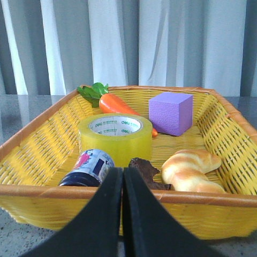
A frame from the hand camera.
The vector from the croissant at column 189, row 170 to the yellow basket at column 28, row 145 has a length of one hundred ninety millimetres.
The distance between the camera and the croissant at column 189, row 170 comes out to two hundred ninety-five millimetres.
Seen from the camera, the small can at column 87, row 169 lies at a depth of two hundred eighty millimetres.
